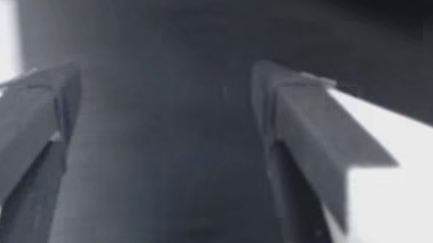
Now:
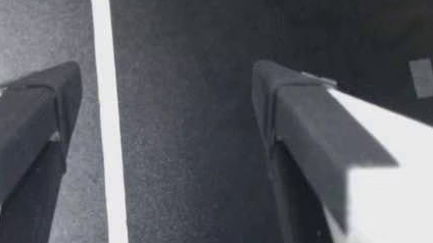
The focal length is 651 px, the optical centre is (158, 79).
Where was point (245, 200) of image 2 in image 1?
[164, 219]
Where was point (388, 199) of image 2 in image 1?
on the gripper
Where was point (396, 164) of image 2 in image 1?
on the gripper
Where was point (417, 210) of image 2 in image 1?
on the gripper
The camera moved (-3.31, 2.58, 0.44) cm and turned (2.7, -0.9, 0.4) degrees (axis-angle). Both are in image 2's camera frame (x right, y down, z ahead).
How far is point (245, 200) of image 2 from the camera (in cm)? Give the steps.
Match in image 1: (164, 219)
Lens distortion: small
With the camera's turn undone = (164, 219) rotated by (-2.7, 0.9, -0.4) degrees = (175, 251)
Shift in x = 175 − 245 = -70 px
Pixels from centre = 175 − 158 = 17 px
Depth = (focal length × move right − pixels from centre × move ahead) ÷ shift = (651 × (-3.31) − 17 × 0.44) ÷ (-70) = (-2154.81 − 7.48) ÷ (-70) = -2162.29 ÷ (-70) = 30.9 cm
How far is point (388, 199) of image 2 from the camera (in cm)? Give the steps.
Match in image 1: it moves with the camera, so can't triangulate
Depth ≈ 6.3 cm
